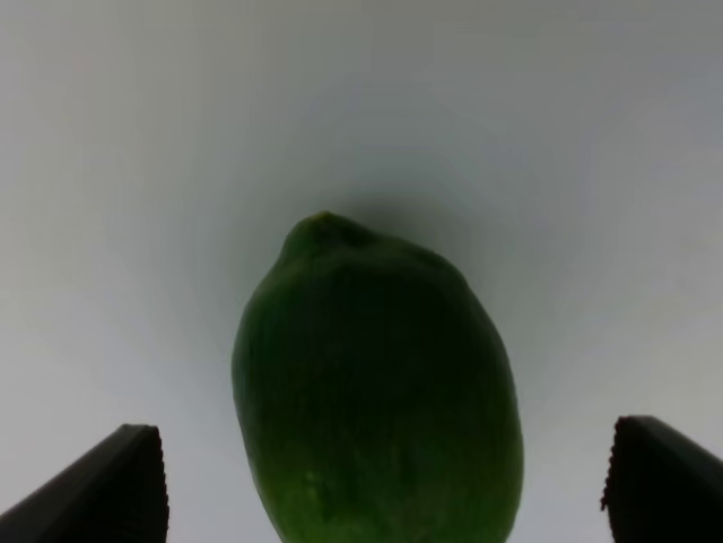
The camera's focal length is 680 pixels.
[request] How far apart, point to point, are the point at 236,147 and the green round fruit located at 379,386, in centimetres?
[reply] Somewhere around 7.0 centimeters.
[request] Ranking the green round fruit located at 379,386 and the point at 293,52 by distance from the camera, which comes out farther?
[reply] The farther one is the point at 293,52.
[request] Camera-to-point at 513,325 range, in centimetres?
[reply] I'd say 16.3 centimeters.
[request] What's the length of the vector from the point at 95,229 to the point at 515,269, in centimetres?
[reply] It comes to 9.6 centimeters.
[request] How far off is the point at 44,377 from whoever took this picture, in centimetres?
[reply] 16.1 centimeters, roughly.
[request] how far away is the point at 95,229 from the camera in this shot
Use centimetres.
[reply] 15.4 centimeters from the camera.
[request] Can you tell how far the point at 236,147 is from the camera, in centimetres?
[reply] The camera is 15.2 centimeters from the point at 236,147.
